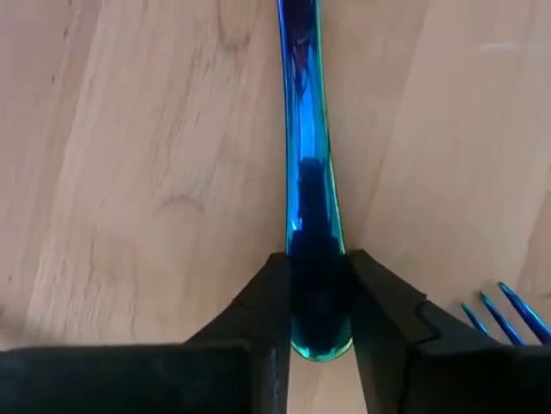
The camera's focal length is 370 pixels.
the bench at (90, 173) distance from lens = 109 millimetres
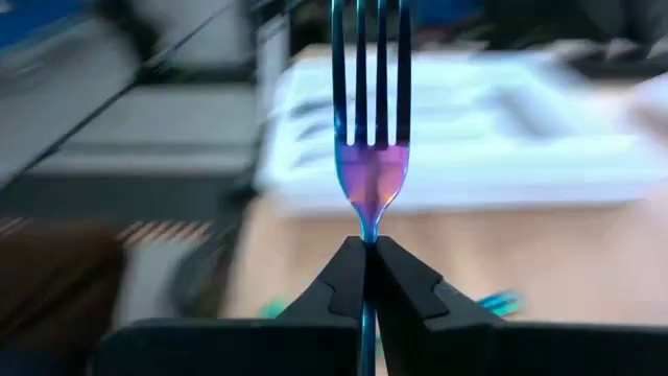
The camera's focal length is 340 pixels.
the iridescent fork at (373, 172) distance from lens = 103 millimetres
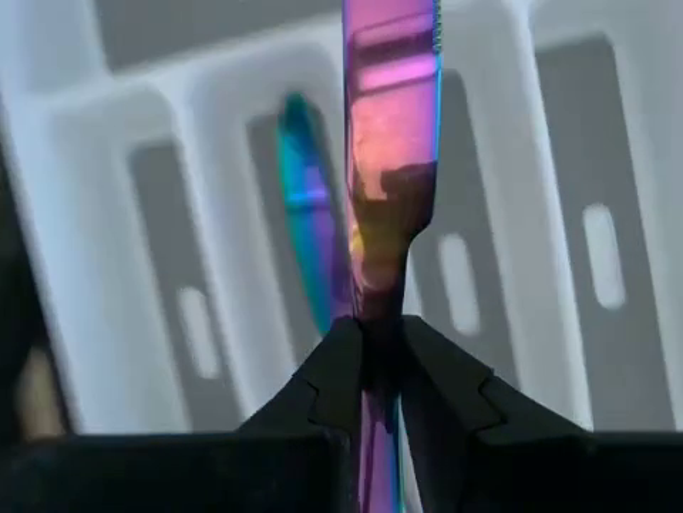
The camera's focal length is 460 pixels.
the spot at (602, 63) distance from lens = 189 millimetres
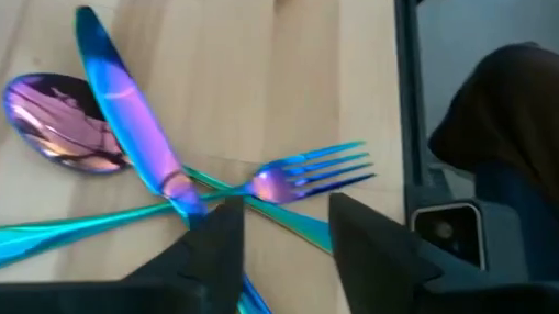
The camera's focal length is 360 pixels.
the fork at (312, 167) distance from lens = 210 millimetres
